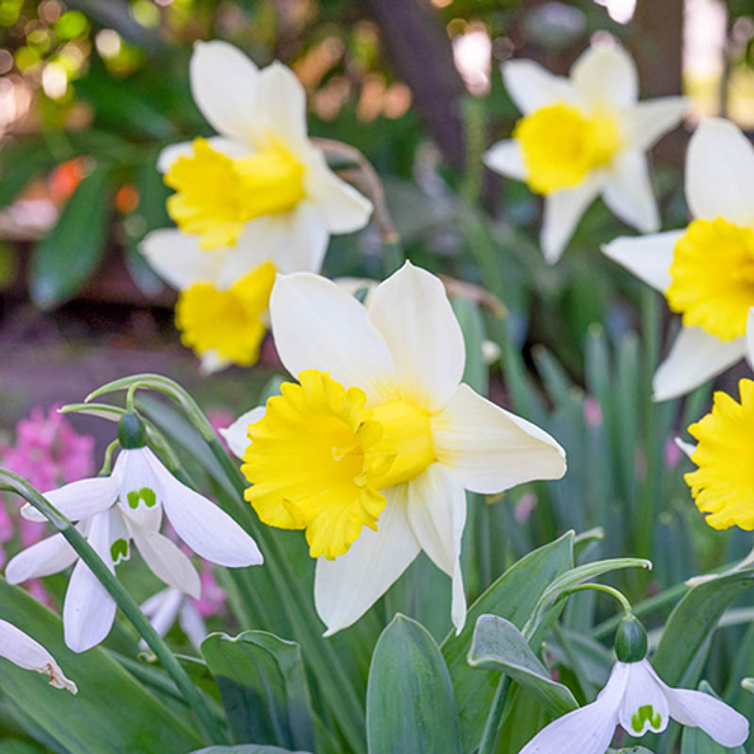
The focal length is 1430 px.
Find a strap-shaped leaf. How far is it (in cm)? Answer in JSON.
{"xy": [517, 662], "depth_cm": 23.7}
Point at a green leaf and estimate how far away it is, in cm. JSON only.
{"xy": [73, 243], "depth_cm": 72.0}
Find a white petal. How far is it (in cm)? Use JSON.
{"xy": [441, 528], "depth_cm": 27.1}
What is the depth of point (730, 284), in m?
0.343
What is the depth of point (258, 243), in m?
0.397
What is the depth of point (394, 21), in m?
0.802
